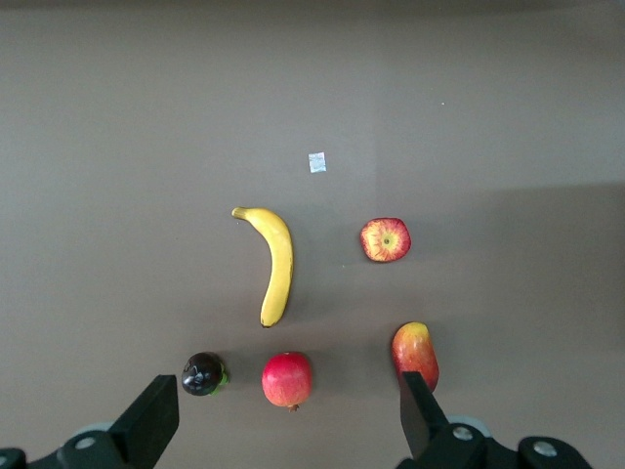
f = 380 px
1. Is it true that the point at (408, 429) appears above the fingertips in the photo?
no
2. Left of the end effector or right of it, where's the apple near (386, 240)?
right
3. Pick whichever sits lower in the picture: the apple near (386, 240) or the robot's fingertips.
the robot's fingertips
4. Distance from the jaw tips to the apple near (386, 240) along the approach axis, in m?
0.384
